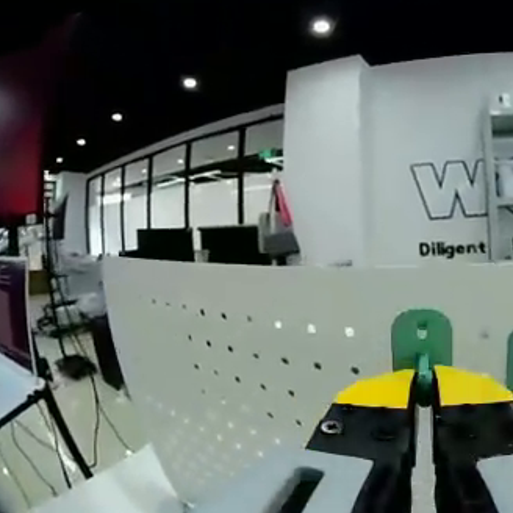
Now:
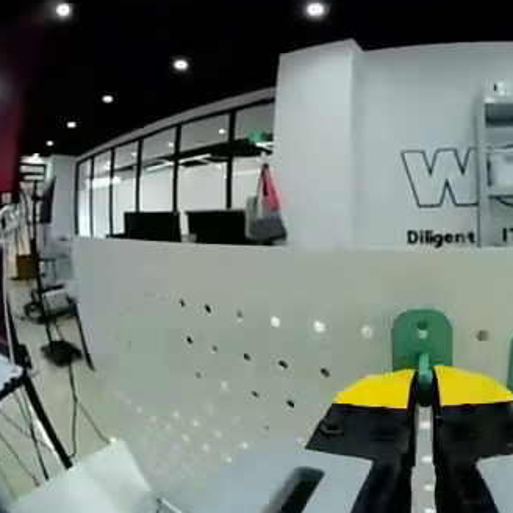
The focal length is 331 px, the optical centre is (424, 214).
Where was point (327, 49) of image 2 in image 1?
[334, 65]
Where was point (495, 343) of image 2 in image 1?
[493, 341]
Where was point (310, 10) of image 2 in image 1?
[316, 27]
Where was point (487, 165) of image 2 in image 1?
[495, 175]
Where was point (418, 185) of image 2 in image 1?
[428, 197]
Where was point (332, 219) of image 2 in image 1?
[344, 233]
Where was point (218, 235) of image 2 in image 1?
[231, 250]
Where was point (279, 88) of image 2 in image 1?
[287, 104]
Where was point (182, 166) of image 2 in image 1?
[192, 182]
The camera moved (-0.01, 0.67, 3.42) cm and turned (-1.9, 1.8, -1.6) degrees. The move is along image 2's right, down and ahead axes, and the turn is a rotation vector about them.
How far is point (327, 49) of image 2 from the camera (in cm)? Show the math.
Same point in image 1: (334, 65)
Lens distortion: too large to triangulate
Depth by eye ≈ 243.5 cm
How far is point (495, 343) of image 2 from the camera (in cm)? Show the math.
Same point in image 1: (493, 341)
Lens distortion: too large to triangulate
Depth by eye ≈ 13.5 cm
